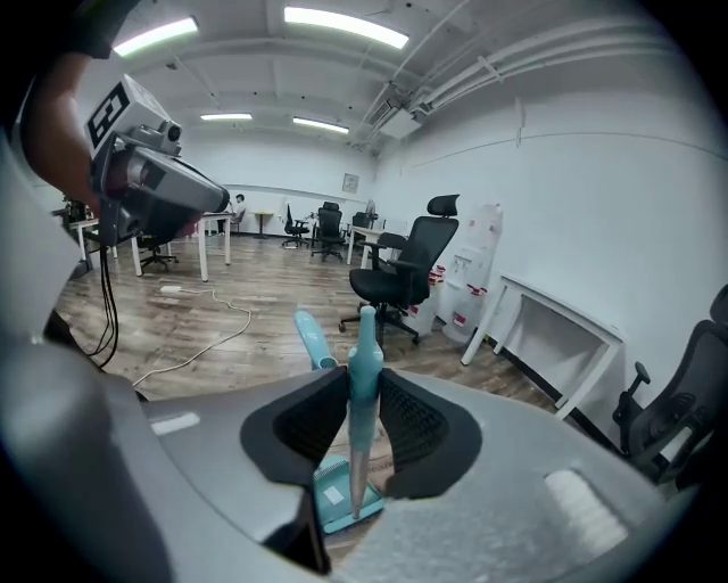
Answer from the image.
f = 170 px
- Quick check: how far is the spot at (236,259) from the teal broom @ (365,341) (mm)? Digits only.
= 3179
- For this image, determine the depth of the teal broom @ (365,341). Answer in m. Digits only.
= 0.101
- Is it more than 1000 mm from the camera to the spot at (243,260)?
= Yes.
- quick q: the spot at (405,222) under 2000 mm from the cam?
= No.
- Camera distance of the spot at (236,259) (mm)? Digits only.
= 2430
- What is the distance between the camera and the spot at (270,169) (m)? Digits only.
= 3.798
